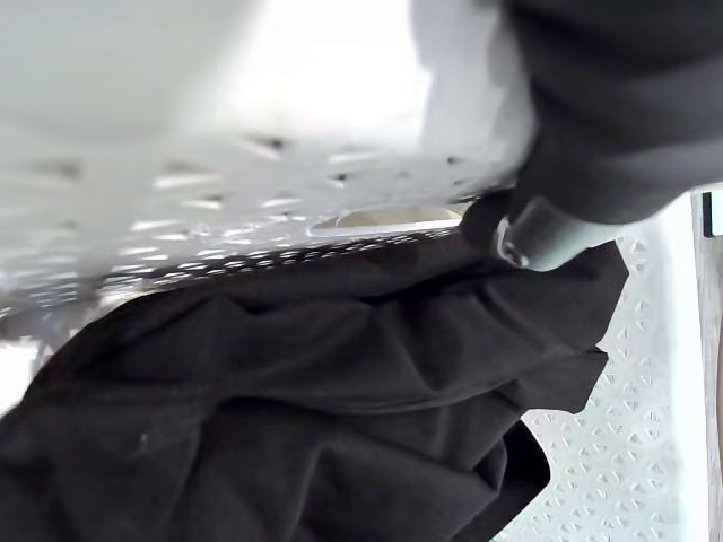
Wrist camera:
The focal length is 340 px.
Depth reading at pixel column 696, row 297?
A: 51 mm
B: 188 mm
C: 98 mm
-> B
Depth reading at pixel column 87, row 431?
A: 919 mm
B: 436 mm
C: 98 mm
D: 207 mm
-> C
Depth reading at pixel column 621, row 471?
A: 414 mm
B: 217 mm
C: 114 mm
-> B
Depth reading at pixel column 122, row 518?
A: 27 mm
B: 49 mm
C: 89 mm
-> C
Depth reading at pixel column 109, row 350?
A: 104 mm
B: 155 mm
-> A
Depth reading at pixel column 84, row 378?
A: 62 mm
B: 37 mm
C: 104 mm
-> C
Let me know whether pixel column 146, row 455 is farther from the camera than 63 mm.
A: Yes
B: No
-> A
